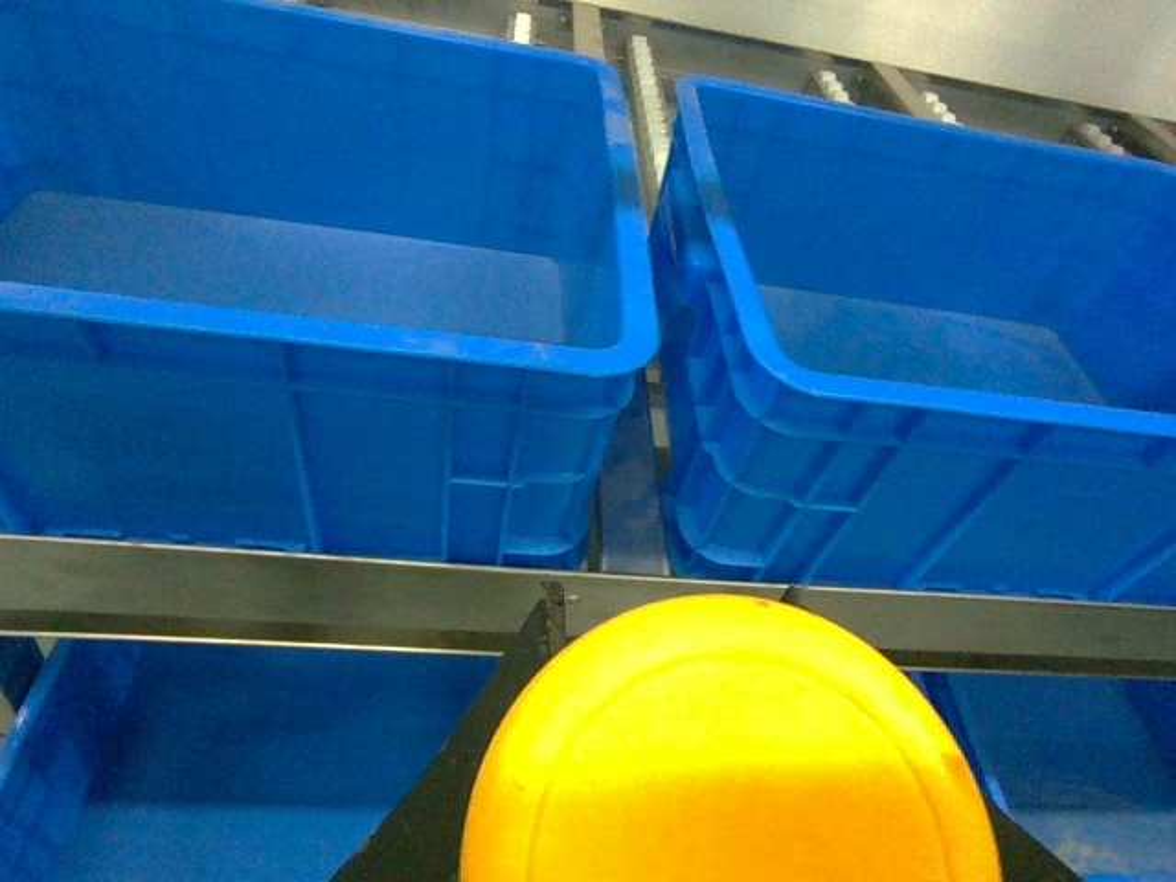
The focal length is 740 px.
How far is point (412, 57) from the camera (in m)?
0.47
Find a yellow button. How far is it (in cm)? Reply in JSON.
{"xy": [730, 745], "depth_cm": 6.4}
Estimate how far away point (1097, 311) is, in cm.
63.4
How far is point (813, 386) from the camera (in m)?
0.29
